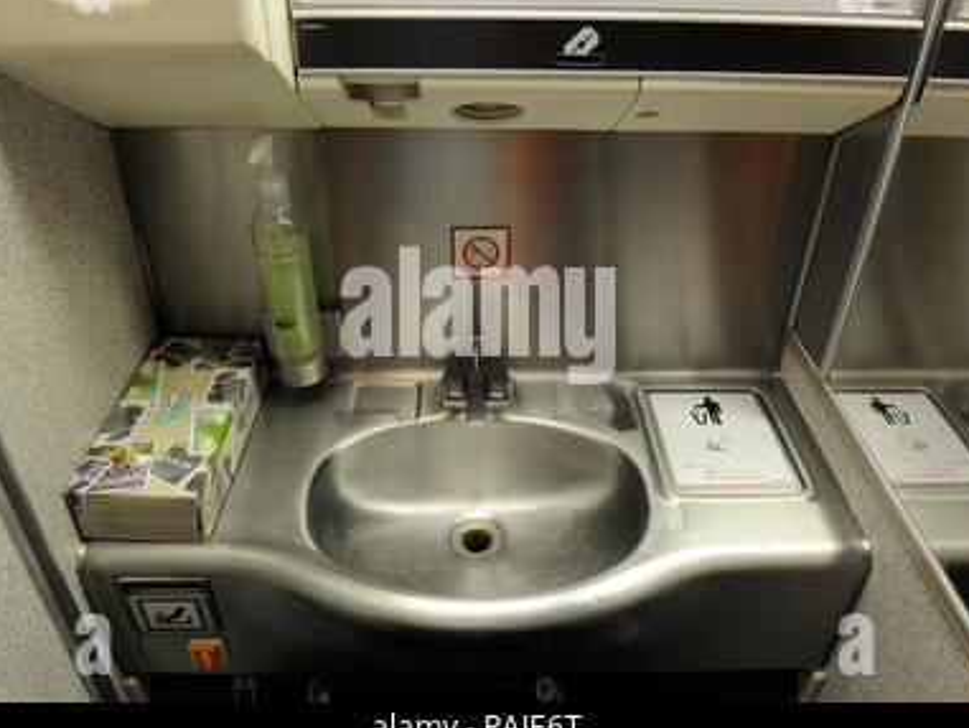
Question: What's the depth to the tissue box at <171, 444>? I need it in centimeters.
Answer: The depth of the tissue box at <171, 444> is 56.5 cm.

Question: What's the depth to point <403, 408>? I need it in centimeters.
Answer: The depth of point <403, 408> is 69.2 cm.

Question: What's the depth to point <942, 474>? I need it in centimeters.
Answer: The depth of point <942, 474> is 57.5 cm.

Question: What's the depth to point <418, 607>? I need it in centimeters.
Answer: The depth of point <418, 607> is 51.9 cm.

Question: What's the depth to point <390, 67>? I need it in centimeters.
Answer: The depth of point <390, 67> is 45.4 cm.

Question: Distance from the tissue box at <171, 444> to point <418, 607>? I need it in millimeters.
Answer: Taking depth into account, point <418, 607> and the tissue box at <171, 444> are 221 mm apart.

